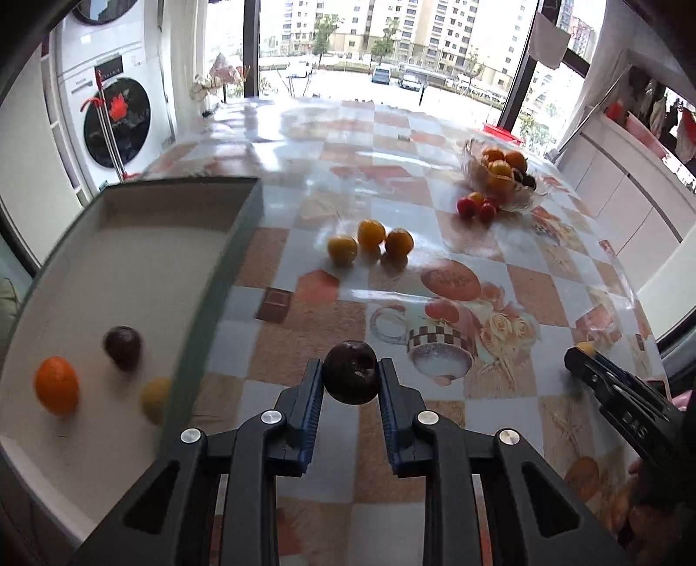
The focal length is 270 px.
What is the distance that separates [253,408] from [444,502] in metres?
0.118

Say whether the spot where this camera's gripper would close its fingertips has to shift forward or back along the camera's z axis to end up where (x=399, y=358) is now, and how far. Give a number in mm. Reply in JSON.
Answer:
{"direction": "forward", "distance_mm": 32}

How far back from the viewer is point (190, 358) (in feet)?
0.390

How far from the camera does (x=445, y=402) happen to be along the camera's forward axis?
14.8 cm

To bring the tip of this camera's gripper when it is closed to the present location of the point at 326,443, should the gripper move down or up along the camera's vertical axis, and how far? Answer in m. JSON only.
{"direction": "down", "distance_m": 0.042}

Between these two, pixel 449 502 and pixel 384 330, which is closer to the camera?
pixel 449 502

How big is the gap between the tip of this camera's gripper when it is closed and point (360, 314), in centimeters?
5.3

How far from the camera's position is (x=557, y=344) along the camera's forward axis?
0.180 metres

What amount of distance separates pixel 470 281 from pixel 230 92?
1807 mm

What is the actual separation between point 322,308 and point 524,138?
2416 millimetres

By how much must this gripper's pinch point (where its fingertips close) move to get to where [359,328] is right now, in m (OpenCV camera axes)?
(0.006, -0.015, 0.040)

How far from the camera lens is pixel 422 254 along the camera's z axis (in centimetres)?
21.7

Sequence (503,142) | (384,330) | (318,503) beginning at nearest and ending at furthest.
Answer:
1. (318,503)
2. (384,330)
3. (503,142)

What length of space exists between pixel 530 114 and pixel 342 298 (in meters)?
2.401

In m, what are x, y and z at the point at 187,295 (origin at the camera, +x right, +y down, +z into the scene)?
(-0.116, -0.001, 0.166)

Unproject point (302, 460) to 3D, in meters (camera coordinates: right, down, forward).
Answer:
(-0.013, 0.046, 0.065)

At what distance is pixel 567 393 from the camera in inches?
6.07

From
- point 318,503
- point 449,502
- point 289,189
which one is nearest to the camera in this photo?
point 449,502

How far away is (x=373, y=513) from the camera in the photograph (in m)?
0.107

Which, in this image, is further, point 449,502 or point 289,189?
point 289,189

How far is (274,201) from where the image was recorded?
0.236m

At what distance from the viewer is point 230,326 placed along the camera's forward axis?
0.523ft

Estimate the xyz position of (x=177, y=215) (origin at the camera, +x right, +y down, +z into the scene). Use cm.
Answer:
(-16.6, -7.8, 21.0)

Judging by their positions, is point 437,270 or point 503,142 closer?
point 437,270

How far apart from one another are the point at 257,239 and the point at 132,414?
161 mm

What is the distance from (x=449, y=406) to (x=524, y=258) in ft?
0.607

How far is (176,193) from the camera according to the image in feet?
0.667
